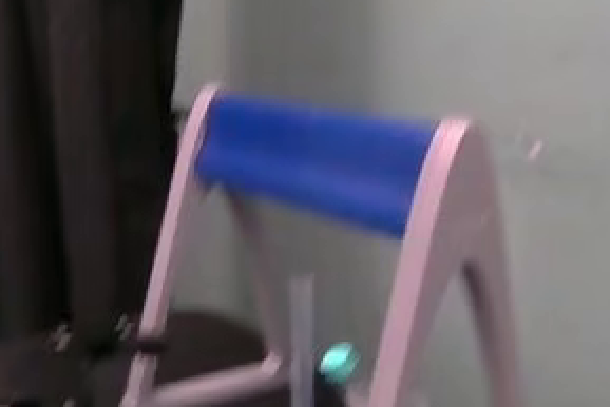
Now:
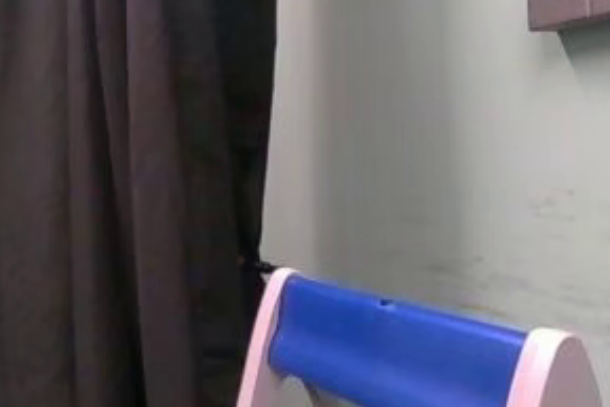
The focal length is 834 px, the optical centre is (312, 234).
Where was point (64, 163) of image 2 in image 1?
out of view
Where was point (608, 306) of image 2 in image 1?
[507, 141]
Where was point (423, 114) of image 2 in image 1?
out of view
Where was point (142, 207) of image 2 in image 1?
[60, 40]
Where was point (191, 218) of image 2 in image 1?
[109, 53]
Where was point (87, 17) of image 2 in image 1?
out of view
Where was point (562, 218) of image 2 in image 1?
[468, 62]
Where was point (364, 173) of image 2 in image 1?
[279, 21]
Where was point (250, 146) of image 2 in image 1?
out of view
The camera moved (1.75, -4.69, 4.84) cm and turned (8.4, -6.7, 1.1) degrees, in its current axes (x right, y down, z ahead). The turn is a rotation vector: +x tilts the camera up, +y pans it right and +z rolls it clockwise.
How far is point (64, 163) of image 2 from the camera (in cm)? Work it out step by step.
Same point in image 1: out of view, so can't triangulate
Estimated depth ≈ 115.0 cm
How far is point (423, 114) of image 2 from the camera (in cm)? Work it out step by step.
Same point in image 1: out of view, so can't triangulate
Estimated depth ≈ 111.5 cm
